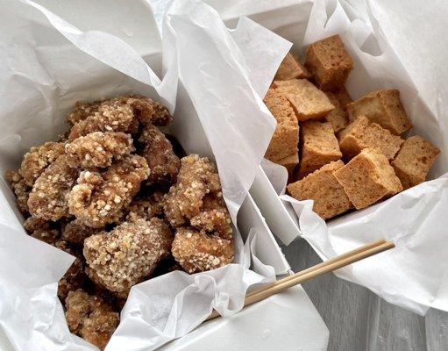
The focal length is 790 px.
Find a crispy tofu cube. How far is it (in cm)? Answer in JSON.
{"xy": [282, 128], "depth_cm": 45.8}
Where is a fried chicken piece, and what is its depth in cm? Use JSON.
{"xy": [122, 116], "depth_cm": 42.7}
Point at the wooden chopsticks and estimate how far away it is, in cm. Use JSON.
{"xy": [315, 272], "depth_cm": 40.9}
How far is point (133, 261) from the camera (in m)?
0.405
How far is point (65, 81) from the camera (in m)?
0.457
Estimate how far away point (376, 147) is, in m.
0.472
